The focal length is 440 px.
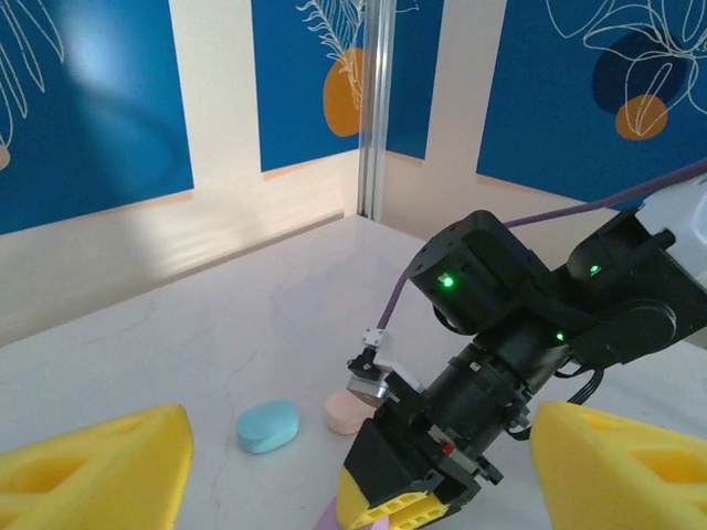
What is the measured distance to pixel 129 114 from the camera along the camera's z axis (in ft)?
1.80

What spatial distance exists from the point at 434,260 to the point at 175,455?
0.22 meters

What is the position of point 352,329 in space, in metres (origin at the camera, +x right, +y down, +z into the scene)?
(-0.002, 0.088, 0.570)

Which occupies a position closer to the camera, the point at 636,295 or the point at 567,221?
the point at 636,295

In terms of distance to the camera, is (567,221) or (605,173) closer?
(605,173)

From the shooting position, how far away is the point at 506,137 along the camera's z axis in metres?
0.73

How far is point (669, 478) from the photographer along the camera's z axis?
69 millimetres

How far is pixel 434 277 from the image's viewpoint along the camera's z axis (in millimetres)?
280

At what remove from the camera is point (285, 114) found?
2.401ft

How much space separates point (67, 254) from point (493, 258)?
20.82 inches

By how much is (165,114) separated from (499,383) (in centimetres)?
53.8

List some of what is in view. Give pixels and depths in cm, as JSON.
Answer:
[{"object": "peach case", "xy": [348, 412], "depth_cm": 42.0}]

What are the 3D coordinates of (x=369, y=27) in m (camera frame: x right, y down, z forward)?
(0.028, -0.436, 0.798)

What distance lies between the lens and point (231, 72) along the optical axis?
63.3cm

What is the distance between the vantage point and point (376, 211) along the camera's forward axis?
0.97m

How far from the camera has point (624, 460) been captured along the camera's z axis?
0.218 feet

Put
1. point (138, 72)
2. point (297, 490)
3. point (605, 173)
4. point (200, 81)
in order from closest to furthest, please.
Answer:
point (297, 490) → point (138, 72) → point (200, 81) → point (605, 173)

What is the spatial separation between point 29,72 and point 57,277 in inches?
9.49
